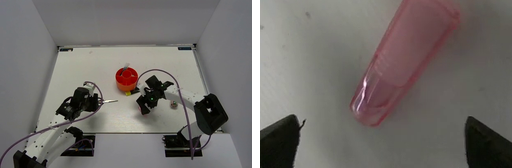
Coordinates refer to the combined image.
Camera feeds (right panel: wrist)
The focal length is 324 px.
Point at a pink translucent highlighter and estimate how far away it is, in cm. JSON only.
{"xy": [406, 54], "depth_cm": 15.5}
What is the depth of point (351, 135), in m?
0.21
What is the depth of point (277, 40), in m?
0.19
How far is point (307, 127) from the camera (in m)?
0.22
